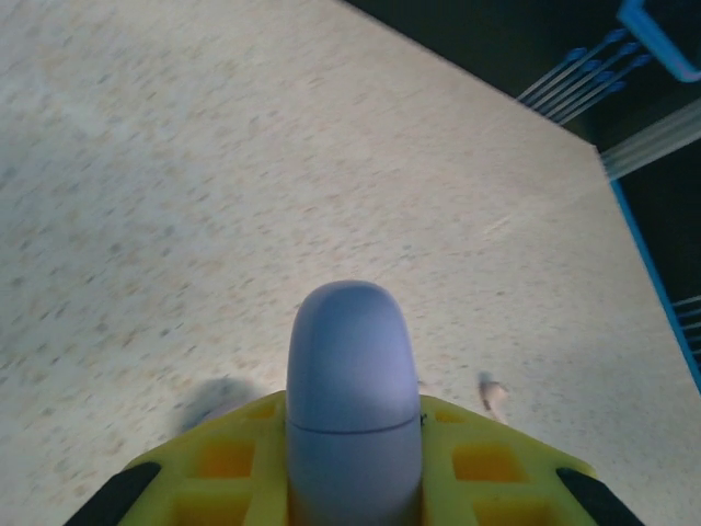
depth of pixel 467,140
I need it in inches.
17.5 inches
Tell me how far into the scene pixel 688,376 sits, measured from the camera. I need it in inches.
22.0 inches
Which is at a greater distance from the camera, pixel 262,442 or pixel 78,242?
Pixel 78,242
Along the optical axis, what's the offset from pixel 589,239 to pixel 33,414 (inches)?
-15.0 inches
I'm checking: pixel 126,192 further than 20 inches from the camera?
No
